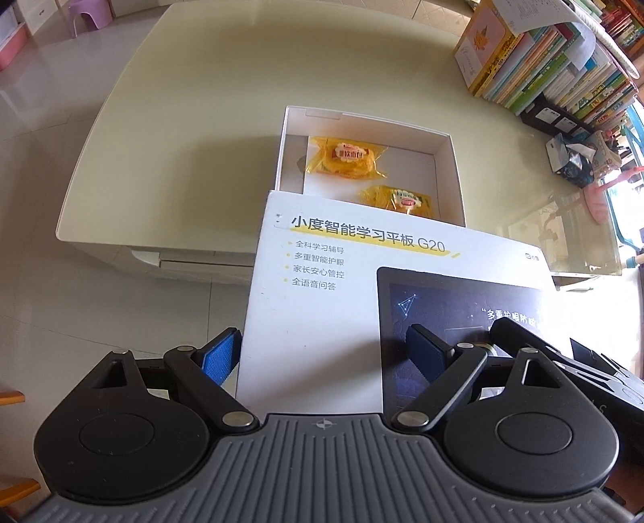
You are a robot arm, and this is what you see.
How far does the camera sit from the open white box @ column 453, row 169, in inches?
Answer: 15.4
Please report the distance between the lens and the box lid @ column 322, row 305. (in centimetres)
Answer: 14.4
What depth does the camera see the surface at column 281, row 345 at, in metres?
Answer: 0.131
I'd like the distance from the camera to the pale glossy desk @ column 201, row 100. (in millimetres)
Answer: 423
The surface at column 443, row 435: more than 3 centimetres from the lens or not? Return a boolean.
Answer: true
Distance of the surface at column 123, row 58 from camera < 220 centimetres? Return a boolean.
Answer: true
